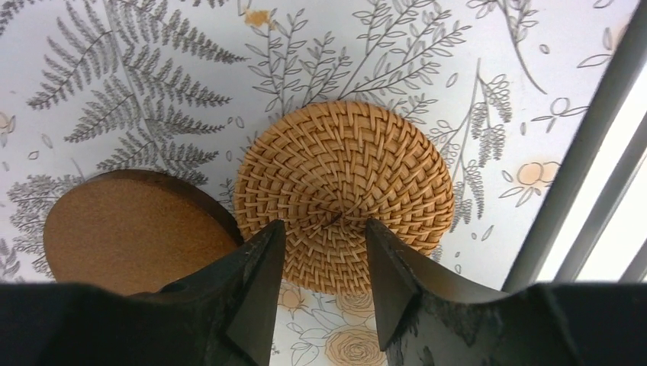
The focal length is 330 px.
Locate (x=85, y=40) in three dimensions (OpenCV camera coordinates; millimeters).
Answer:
(-98, -60, 133)

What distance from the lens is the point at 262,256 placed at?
0.10 meters

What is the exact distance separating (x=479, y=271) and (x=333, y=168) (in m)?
0.09

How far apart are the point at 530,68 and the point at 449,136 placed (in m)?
0.04

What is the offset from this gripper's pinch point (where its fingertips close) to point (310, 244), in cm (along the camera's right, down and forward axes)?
(-0.7, 0.9, 0.8)

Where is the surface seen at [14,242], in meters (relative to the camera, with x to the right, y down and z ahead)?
(-0.175, 0.031, 0.183)

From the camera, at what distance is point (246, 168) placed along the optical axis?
0.14 meters

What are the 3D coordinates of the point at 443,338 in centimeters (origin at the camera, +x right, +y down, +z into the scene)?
(1.8, 2.4, 5.1)

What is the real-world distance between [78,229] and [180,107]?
0.08 m

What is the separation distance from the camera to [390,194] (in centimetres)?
14.2

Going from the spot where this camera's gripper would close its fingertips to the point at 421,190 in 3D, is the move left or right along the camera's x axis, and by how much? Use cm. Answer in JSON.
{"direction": "right", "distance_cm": 4.1}

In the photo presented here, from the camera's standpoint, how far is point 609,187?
0.14 m

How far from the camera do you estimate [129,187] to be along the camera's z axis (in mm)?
149

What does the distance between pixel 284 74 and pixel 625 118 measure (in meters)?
0.14

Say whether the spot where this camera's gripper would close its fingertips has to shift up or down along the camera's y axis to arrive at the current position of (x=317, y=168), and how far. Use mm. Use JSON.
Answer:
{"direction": "up", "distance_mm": 26}

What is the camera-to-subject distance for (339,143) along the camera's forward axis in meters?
0.14

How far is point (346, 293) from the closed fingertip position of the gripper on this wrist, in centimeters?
4.2

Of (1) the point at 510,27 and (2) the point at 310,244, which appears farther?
(2) the point at 310,244

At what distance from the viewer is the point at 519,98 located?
129 millimetres

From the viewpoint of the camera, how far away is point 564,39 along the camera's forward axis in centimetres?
11.9

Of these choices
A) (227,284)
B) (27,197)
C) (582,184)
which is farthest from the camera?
(27,197)

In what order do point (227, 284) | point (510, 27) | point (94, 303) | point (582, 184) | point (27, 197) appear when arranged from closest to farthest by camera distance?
point (94, 303) → point (227, 284) → point (510, 27) → point (582, 184) → point (27, 197)

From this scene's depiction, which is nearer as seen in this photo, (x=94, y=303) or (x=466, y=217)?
(x=94, y=303)

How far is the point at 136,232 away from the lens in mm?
157

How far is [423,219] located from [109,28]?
0.498 ft

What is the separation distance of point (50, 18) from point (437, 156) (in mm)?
165

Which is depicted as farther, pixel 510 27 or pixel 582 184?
pixel 582 184
